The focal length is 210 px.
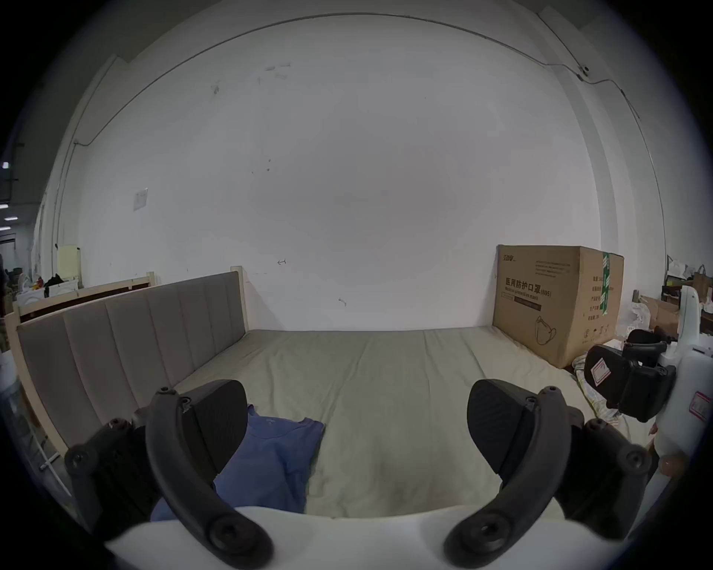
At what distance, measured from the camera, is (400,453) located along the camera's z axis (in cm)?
35.7

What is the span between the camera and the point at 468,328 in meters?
1.10

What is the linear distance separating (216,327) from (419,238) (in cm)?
110.7

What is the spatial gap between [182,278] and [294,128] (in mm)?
1198

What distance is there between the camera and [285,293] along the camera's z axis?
3.702 ft

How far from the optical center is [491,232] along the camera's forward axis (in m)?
1.06

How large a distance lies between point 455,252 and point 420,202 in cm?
33.8

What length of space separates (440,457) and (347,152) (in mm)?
1303

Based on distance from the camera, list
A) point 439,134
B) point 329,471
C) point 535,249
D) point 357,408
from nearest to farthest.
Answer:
1. point 329,471
2. point 357,408
3. point 535,249
4. point 439,134

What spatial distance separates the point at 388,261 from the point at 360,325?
1.247 ft

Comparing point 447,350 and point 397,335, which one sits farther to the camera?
point 397,335

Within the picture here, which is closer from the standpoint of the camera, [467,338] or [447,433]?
[447,433]

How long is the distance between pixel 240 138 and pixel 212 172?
28.1cm

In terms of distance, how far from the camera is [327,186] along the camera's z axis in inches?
40.75

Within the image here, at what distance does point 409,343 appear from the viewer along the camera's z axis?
0.96 meters

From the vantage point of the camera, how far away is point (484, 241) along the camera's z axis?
1.07 m

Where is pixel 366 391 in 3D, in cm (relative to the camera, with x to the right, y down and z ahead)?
(3.0, 32.8, 60.5)

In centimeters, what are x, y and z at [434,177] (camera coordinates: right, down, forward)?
(42.7, -59.7, 101.7)

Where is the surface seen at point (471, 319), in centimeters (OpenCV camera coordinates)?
(69.4, 20.1, 114.5)

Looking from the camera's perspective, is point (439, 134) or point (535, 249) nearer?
point (535, 249)

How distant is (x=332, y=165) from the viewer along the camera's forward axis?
1015 millimetres

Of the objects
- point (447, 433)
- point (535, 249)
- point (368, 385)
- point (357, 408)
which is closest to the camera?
point (447, 433)

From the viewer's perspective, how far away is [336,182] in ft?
3.38
